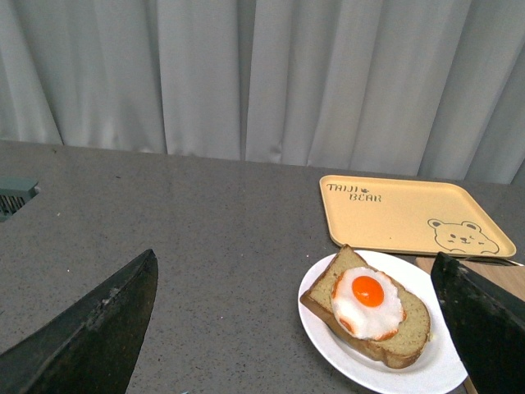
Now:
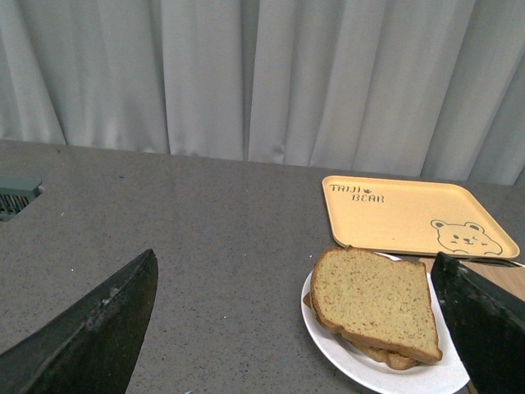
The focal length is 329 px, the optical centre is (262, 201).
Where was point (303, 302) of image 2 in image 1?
[299, 302]
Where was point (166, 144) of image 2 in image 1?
[163, 144]
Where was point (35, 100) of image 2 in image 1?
[31, 100]
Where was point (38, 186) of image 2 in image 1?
[34, 187]
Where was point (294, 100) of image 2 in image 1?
[290, 100]
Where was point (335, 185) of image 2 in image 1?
[332, 185]
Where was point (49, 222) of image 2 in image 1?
[45, 223]
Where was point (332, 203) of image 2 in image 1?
[329, 203]
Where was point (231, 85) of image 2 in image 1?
[228, 85]
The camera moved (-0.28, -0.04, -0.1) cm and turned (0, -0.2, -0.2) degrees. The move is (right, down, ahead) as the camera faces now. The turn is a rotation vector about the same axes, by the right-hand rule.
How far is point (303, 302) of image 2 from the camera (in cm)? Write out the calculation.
Match in image 1: (299, 302)
Lens distortion: small
Corrected for the turn = (299, 302) rotated by (0, 0.2, 0.2) degrees = (300, 302)
Disparity in x = 300 − 303 = -3 px, too small to triangulate
Estimated depth ≈ 39.4 cm
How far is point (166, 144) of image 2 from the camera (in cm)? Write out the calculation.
Match in image 1: (163, 144)
Lens distortion: small
Corrected for the turn = (163, 144) rotated by (0, 0.2, 0.2) degrees = (164, 144)
Disparity in x = 164 − 166 = -2 px, too small to triangulate
Estimated depth ≈ 78.0 cm
